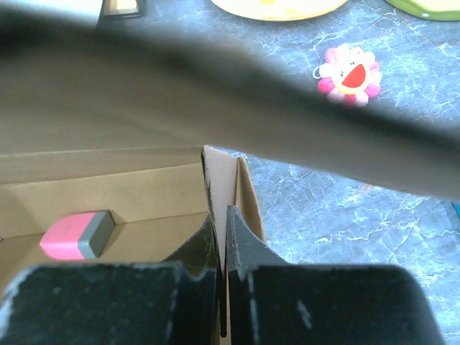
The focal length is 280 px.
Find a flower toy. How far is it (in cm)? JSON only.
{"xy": [350, 75], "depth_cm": 28.6}
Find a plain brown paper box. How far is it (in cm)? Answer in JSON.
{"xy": [139, 158], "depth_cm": 23.5}
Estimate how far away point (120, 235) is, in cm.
27.0
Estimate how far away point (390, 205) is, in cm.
27.0
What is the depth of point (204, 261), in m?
0.08
